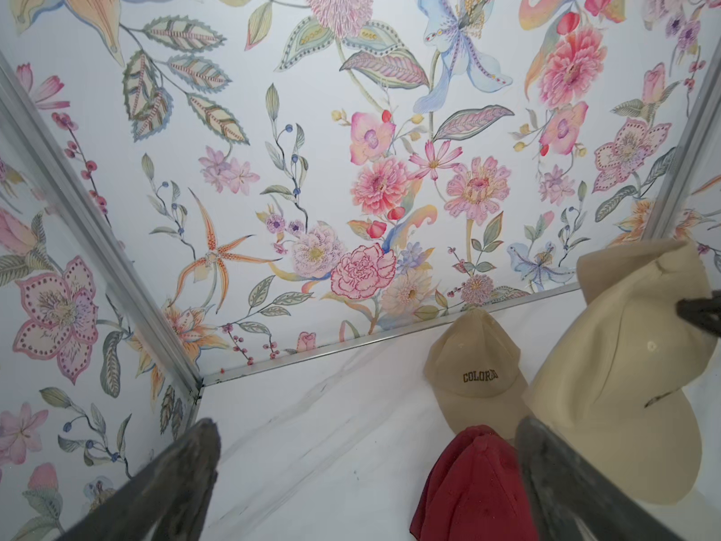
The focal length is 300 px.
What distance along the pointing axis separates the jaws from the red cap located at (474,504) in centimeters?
13.7 cm
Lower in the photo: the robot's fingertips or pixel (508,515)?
pixel (508,515)
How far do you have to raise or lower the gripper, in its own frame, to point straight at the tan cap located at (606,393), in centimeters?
down 11.6 cm
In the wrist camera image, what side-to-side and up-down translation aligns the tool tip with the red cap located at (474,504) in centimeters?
right 12.4 cm, then down 31.0 cm
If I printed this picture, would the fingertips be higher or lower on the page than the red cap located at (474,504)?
higher
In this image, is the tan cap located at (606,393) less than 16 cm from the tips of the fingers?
nope
